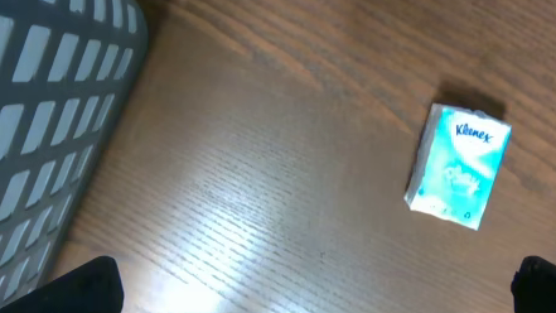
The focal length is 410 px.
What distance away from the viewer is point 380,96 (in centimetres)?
29.4

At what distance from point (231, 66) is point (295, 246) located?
0.475 feet

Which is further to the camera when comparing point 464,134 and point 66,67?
point 464,134

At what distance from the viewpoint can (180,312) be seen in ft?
1.110

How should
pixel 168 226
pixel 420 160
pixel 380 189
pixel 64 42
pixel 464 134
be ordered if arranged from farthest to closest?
pixel 168 226
pixel 380 189
pixel 420 160
pixel 464 134
pixel 64 42

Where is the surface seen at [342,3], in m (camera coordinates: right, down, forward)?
(0.047, -0.111, 0.287)

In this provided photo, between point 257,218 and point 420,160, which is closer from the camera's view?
point 420,160

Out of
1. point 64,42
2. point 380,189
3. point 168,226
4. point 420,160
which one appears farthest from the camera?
point 168,226

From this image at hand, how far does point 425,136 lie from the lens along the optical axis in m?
0.281

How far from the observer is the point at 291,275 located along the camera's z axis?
322 mm

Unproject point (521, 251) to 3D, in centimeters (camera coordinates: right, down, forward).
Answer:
(18.5, 7.2, 29.7)

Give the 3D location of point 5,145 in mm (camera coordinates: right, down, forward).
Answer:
(-113, -5, 181)

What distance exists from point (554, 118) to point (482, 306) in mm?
152

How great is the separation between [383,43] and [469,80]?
0.068 metres

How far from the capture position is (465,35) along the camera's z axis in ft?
0.917

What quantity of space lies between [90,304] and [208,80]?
0.233 m

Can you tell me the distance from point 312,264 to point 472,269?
0.122 meters

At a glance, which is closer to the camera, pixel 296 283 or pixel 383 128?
pixel 383 128

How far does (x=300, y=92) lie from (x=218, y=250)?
0.451 ft

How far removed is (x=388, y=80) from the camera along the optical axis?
0.955ft

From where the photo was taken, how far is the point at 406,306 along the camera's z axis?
12.40 inches

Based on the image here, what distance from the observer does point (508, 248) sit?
298 millimetres

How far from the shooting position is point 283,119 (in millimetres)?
305
